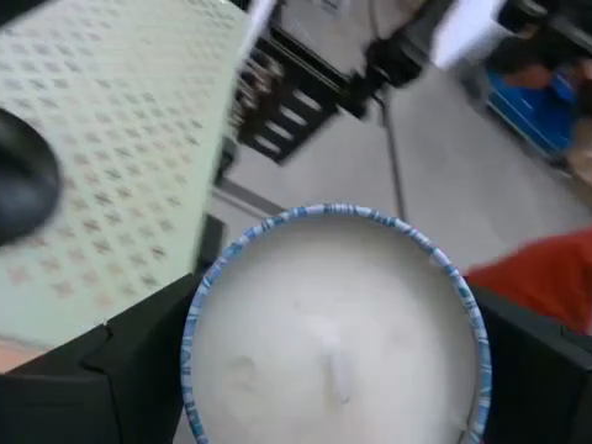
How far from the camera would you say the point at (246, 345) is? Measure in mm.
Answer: about 87 millimeters
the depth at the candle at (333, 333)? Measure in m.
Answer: about 0.090 meters
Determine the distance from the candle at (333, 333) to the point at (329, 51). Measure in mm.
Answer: about 3513 millimeters
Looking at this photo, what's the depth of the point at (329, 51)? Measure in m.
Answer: about 3.289 meters
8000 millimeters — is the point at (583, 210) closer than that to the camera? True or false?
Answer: true
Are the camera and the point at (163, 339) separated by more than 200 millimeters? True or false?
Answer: false
